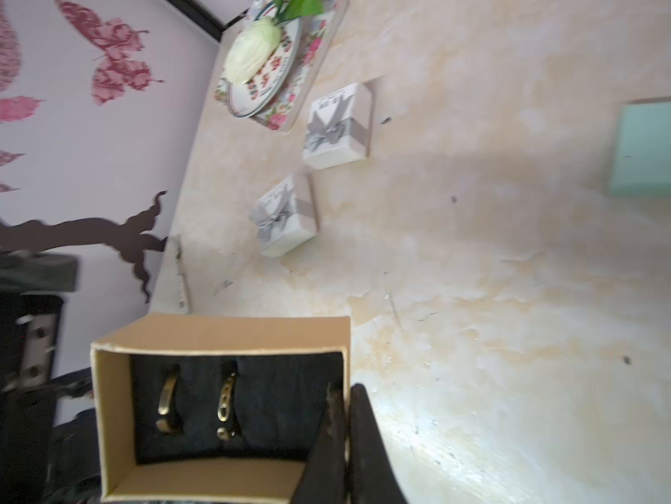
Q1. please estimate depth for the surface at <508, 119>
A1. about 0.226 m

Q2. please estimate depth for the surface at <140, 146>
A2. about 0.634 m

Q3. please estimate depth for the surface at <113, 384>
A3. about 0.094 m

Q4. please estimate depth for the surface at <605, 402>
A4. about 0.165 m

Q5. please estimate depth for the surface at <183, 369>
A5. about 0.099 m

Q6. please estimate depth for the surface at <534, 442>
A6. about 0.184 m

Q7. For this image, determine the depth of the surface at <396, 229>.
A7. about 0.277 m

Q8. Roughly how far is the surface at <140, 146> from the surface at <396, 229> in the actual scene?
A8. about 0.636 m

